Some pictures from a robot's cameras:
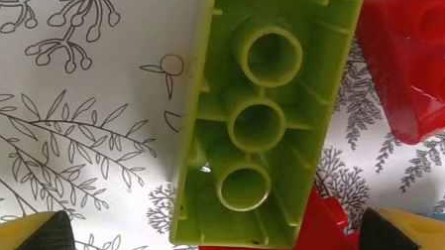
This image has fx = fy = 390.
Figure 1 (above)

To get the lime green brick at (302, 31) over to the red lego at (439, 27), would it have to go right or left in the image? right
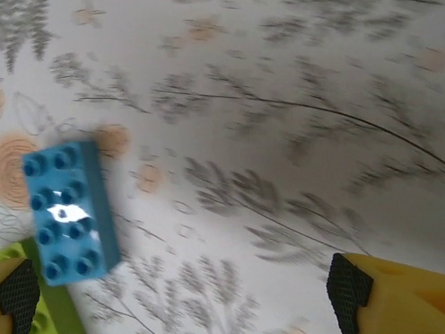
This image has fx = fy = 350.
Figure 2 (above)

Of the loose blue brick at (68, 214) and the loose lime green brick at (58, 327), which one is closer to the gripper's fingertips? the loose blue brick
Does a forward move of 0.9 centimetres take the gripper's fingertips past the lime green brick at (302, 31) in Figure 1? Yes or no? no
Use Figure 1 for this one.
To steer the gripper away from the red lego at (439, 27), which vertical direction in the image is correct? down
